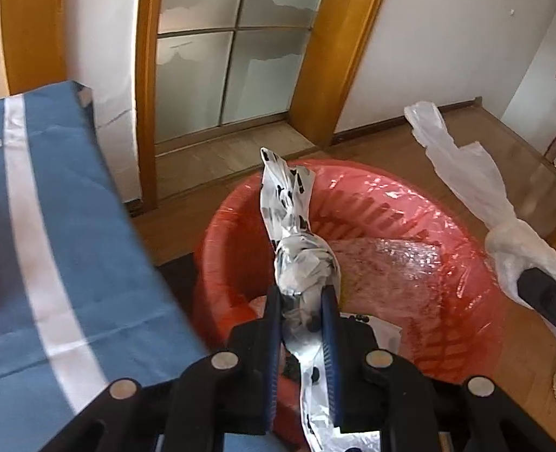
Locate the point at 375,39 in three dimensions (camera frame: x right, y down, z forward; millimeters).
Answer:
(453, -882, 1351)

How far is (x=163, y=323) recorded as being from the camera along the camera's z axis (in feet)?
0.627

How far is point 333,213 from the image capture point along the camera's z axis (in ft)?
1.278

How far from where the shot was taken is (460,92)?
2547mm

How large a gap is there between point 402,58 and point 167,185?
141.1 cm

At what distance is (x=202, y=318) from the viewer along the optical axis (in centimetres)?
22.7

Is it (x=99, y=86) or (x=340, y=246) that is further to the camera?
(x=99, y=86)

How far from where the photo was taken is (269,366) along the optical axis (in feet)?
0.255

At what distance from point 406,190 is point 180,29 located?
1109 millimetres

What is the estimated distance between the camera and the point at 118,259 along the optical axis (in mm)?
213

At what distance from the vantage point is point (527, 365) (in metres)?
1.069

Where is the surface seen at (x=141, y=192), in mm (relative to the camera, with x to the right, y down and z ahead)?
(-489, -118, 1116)

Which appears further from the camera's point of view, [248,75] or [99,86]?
[248,75]

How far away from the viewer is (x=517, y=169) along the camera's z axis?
2348mm

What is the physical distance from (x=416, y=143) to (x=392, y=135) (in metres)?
0.180

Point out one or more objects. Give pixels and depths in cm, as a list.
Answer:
- red plastic basket [476,289]: 29.1 cm

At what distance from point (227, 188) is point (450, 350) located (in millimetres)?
1195

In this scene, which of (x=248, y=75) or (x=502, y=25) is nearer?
(x=248, y=75)
